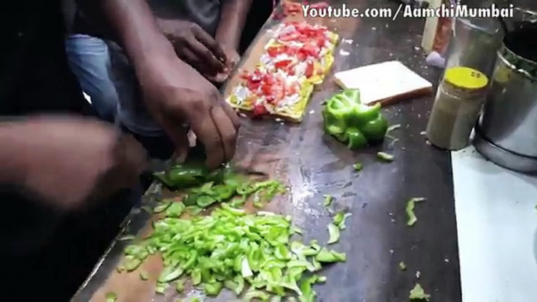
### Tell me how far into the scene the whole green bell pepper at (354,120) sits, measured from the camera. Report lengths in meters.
About 1.356 meters from the camera.

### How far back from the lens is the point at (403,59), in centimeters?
Looks like 156.3 centimeters.

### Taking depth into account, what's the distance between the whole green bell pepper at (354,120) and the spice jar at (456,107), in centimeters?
About 13.2 centimeters, straight-line.

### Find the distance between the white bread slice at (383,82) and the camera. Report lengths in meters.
1.479 meters or so.

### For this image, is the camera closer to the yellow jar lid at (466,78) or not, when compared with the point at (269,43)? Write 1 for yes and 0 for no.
1

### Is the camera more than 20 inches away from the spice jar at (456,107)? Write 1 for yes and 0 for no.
1

